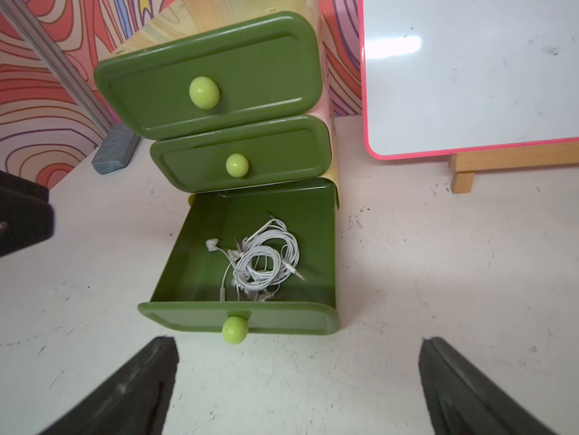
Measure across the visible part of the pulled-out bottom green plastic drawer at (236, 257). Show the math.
Actual span ≈ 20.4 cm
Endpoints: (168, 260), (335, 255)
Span in pixels = √((335 - 168)² + (260 - 255)²) = 167 px
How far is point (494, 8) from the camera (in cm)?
25.8
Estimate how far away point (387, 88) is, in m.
0.300
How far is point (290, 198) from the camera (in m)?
0.387
